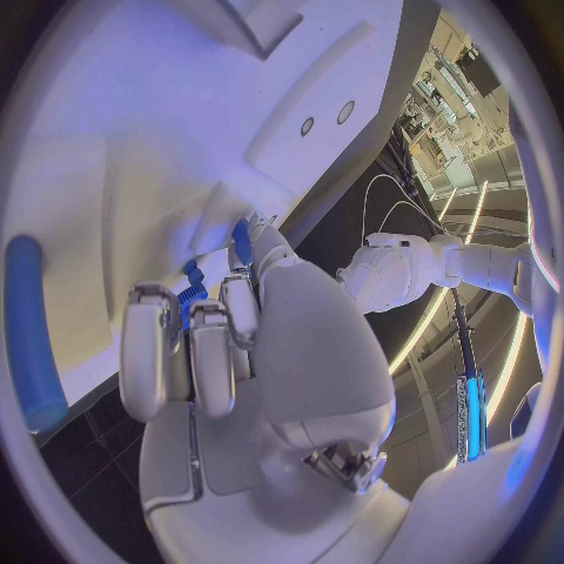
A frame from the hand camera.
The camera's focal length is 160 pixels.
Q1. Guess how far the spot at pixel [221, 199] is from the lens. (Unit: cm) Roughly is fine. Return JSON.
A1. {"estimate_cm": 9}

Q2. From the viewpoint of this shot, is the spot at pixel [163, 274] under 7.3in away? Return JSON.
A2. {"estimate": true}

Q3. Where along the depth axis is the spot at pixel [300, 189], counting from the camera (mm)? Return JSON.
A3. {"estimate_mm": 172}

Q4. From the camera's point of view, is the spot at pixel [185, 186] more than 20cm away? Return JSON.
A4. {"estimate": false}

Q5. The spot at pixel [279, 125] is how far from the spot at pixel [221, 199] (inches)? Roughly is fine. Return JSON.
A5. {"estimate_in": 2}

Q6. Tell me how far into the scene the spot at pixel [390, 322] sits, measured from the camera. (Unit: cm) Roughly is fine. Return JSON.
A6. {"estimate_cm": 95}

